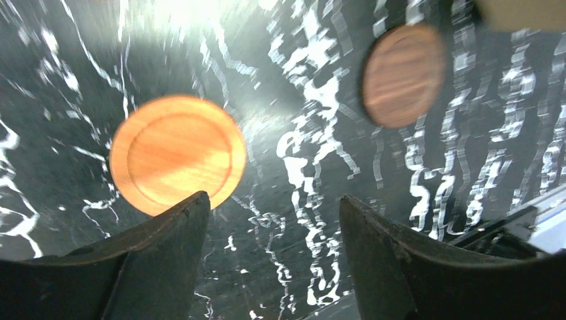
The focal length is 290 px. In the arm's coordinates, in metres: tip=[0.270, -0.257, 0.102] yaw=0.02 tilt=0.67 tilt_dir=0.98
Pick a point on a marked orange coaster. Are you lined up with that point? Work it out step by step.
Marked orange coaster: at (177, 153)
Where the gripper would land if it went straight down: (233, 155)
Offset right in the picture ≈ -0.038 m
Offset up in the picture ≈ 0.007 m
Picture right, in the arm's axes = (cos(yaw), sin(yaw)) = (cos(0.02), sin(0.02)) = (1.000, 0.020)
Picture up, in the arm's axes = (-sin(yaw), cos(yaw)) = (-0.020, 1.000)
Move = offset right · picture right + offset up · picture up = -0.038 · (1.000, 0.020) + 0.007 · (-0.020, 1.000) = (-0.038, 0.006) m
New position = tip + move = (0.270, -0.257) + (-0.038, 0.006) = (0.232, -0.251) m
Length of the move = √((-0.038)² + 0.006²) = 0.038 m
Lined up (within 0.02 m)? 0.038 ≥ 0.02, so no
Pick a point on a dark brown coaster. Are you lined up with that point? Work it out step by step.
Dark brown coaster: at (404, 73)
Where the gripper would land if it went straight down: (233, 155)
Offset right in the picture ≈ 0.156 m
Offset up in the picture ≈ 0.056 m
Picture right, in the arm's axes = (cos(yaw), sin(yaw)) = (cos(0.02), sin(0.02)) = (1.000, 0.020)
Picture up, in the arm's axes = (-sin(yaw), cos(yaw)) = (-0.020, 1.000)
Move = offset right · picture right + offset up · picture up = 0.156 · (1.000, 0.020) + 0.056 · (-0.020, 1.000) = (0.155, 0.059) m
New position = tip + move = (0.270, -0.257) + (0.155, 0.059) = (0.425, -0.198) m
Length of the move = √(0.155² + 0.059²) = 0.166 m
Lined up (within 0.02 m)? 0.166 ≥ 0.02, so no
